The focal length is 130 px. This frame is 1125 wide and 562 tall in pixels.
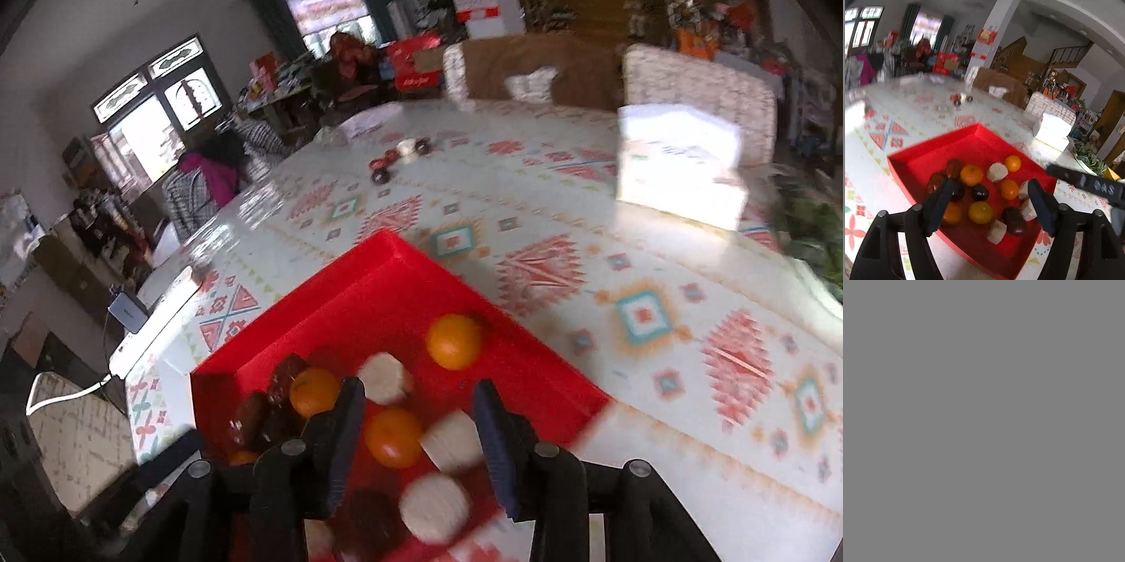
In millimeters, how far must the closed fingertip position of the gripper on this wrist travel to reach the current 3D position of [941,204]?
59

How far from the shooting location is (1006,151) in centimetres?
30.4

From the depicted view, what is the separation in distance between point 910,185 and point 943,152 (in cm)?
9.7

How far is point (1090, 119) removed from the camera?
296.9cm

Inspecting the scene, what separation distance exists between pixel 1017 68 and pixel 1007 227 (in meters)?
4.09

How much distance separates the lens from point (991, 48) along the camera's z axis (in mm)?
2117

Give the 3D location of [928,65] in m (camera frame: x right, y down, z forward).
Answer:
(-1.496, -1.938, 2.839)

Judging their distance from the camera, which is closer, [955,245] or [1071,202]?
[955,245]

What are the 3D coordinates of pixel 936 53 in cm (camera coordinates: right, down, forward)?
(-130.1, -227.5, 278.5)

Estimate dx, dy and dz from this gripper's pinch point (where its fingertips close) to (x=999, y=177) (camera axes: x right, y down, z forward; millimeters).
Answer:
(20, 25, 92)

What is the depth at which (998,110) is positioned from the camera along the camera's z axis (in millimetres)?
561

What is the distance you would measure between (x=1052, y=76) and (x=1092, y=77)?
250.5 centimetres

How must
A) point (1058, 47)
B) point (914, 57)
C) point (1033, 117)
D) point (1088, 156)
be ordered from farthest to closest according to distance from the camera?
1. point (1058, 47)
2. point (914, 57)
3. point (1033, 117)
4. point (1088, 156)

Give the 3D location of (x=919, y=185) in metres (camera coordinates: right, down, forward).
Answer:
(-0.101, 0.068, 0.175)

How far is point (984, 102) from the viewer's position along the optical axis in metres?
0.59

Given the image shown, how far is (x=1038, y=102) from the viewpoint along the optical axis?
2.890 ft

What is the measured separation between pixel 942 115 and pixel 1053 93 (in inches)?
109.18

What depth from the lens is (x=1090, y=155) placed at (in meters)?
0.41

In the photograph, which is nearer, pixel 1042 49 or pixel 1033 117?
pixel 1033 117

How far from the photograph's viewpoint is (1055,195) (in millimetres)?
254

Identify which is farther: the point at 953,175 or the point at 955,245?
the point at 953,175

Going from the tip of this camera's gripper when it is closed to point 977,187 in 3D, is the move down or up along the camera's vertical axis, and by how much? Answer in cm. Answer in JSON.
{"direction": "down", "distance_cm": 3.0}

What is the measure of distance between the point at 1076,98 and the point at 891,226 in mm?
3353

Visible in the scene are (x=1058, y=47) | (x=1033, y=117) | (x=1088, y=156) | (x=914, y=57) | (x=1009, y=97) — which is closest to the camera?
(x=1088, y=156)

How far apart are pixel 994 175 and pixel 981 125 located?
0.14 metres

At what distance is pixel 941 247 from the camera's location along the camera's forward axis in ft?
0.39

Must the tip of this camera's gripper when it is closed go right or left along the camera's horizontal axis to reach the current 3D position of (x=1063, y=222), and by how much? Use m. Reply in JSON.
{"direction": "right", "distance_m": 0.039}
